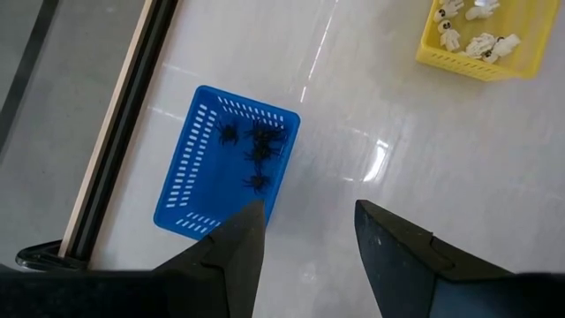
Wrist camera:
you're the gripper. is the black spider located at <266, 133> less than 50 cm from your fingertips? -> Yes.
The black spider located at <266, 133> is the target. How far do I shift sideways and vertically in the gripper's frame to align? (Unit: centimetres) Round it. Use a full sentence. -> The in-plane displacement from the gripper axis to the black spider located at <266, 133> amounts to 3 cm to the left and 3 cm down.
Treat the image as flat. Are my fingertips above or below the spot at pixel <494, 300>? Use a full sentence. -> In the image, the fingertips are above the spot at pixel <494, 300>.
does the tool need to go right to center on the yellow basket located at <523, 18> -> Yes.
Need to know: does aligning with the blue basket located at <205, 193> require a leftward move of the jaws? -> Yes.
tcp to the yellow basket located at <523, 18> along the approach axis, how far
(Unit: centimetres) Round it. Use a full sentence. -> In the gripper's forward direction, the gap from the tips to the yellow basket located at <523, 18> measures 25 cm.
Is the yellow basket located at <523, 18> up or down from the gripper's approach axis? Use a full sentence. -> For pointing at the yellow basket located at <523, 18>, the required vertical shift in gripper coordinates is up.
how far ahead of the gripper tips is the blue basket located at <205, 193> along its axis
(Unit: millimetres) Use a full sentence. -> The forward offset of the blue basket located at <205, 193> from the gripper's fingertips along the tool axis is 213 mm.
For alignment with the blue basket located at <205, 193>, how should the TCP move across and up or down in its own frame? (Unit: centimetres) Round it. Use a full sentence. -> The alignment correction needed for the blue basket located at <205, 193> in the gripper's own frame is 11 cm to the left and 10 cm down.
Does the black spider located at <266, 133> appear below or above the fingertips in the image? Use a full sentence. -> In the image, the black spider located at <266, 133> is above the fingertips.
